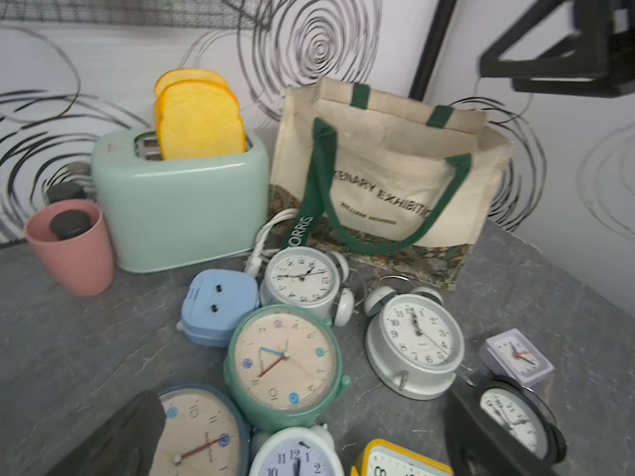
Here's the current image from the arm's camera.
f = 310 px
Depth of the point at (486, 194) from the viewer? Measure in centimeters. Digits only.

41.7

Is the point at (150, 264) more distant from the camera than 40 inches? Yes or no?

no

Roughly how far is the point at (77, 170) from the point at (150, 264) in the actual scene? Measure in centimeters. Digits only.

22.4

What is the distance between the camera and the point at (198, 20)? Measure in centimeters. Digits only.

46.1

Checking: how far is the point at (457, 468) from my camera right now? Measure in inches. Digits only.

3.5

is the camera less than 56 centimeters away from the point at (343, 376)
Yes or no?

yes

